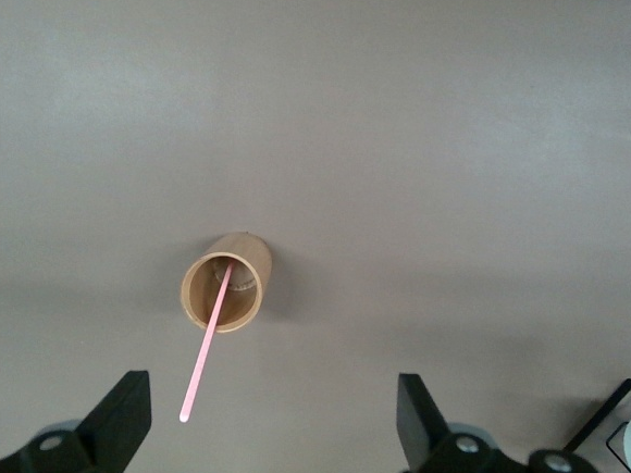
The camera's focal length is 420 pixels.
Q1. How far back from the lens is the chopstick at (202, 355) in millimetres?
A1. The depth is 379 mm.

Q2. Report the depth value at point (511, 258). Answer in millimetres.
A2. I'd estimate 538 mm.

Q3. How far does the camera sit from point (297, 92) in millimetres?
A3. Approximately 497 mm.

Q4. Is the camera more than 700 mm away from point (526, 360)?
A4. no

Q5. Tell me how far into the scene point (203, 113) sits, measured from the camera. Answer in millimetres.
A5. Roughly 499 mm.

Q6. the depth at point (208, 153) in millimetres?
A6. Roughly 507 mm from the viewpoint.

Q7. Distance between point (511, 258) and the chopstick at (202, 355) please
Answer in millimetres.
A7. Straight line: 394 mm.

Q8. Estimate how far from the lens point (40, 112) is. Answer in millimetres.
A8. Looks like 494 mm.

